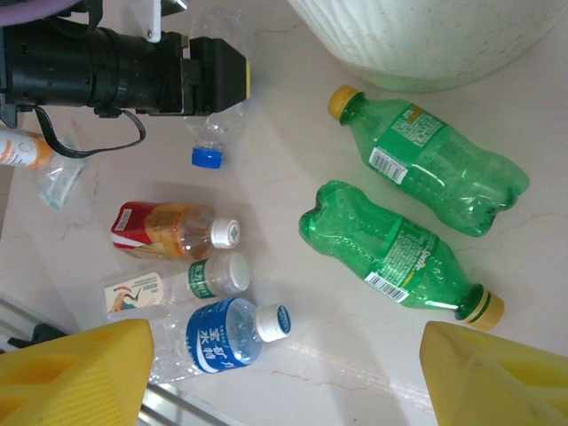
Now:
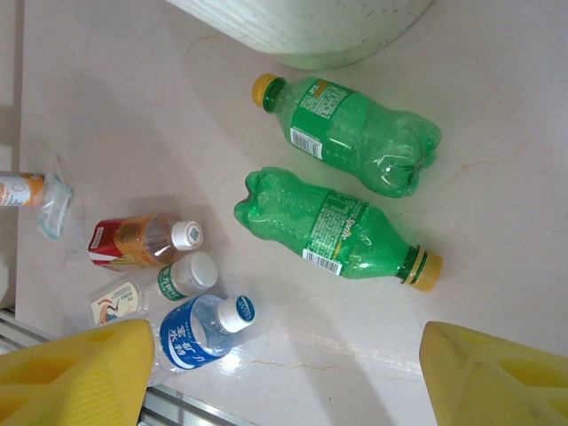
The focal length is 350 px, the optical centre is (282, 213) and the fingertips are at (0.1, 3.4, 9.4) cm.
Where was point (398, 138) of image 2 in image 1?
[488, 179]
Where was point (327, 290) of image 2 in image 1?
[370, 311]
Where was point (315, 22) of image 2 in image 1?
[434, 49]
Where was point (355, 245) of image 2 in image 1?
[425, 277]
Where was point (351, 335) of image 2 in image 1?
[388, 359]
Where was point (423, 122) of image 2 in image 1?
[516, 169]
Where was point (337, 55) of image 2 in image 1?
[427, 82]
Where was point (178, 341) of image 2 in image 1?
[210, 344]
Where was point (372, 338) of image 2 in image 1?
[410, 366]
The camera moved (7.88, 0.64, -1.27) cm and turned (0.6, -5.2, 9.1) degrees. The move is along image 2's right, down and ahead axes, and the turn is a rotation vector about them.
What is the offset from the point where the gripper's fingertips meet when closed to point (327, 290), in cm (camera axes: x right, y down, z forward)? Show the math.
Same point in image 1: (370, 311)
Lens distortion: small
Corrected for the turn = (370, 311) rotated by (-0.6, 5.2, -9.1) degrees = (420, 300)
Parallax in x = 420 - 327 = 93 px
Pixels from centre = 420 - 282 = 138 px
Depth = (focal length * move right - pixels from centre * move ahead) / parallax = (350 * 7.88 - 138 * (-1.27)) / 93 = (2758 - (-175.26)) / 93 = 2933.26 / 93 = 31.5 cm
Right of the camera = (x - centre x) * depth / focal length = (327 - 282) * 31.5 / 350 = 4.0 cm
Down from the camera = (y - centre y) * depth / focal length = (290 - 213) * 31.5 / 350 = 6.9 cm
From the fingertips = (right, down, depth) - fingertips = (4.0, 6.9, 31.5) - (0.1, 3.4, 9.4) = (3.9, 3.5, 22.1) cm
Between the fingers? no
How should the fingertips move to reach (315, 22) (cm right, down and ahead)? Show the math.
Same point in image 1: (434, 49)
Lens distortion: small
Corrected for the turn = (434, 49) rotated by (-0.6, 5.2, -9.1) degrees = (443, 21)
Parallax in x = 443 - 315 = 128 px
Pixels from centre = 443 - 282 = 161 px
Depth = (focal length * move right - pixels from centre * move ahead) / parallax = (350 * 7.88 - 161 * (-1.27)) / 128 = (2758 - (-204.47)) / 128 = 2962.47 / 128 = 23.1 cm
Right of the camera = (x - centre x) * depth / focal length = (315 - 282) * 23.1 / 350 = 2.2 cm
Down from the camera = (y - centre y) * depth / focal length = (22 - 213) * 23.1 / 350 = -12.6 cm
From the fingertips = (right, down, depth) - fingertips = (2.2, -12.6, 23.1) - (0.1, 3.4, 9.4) = (2.1, -16.0, 13.7) cm
Between the fingers? no
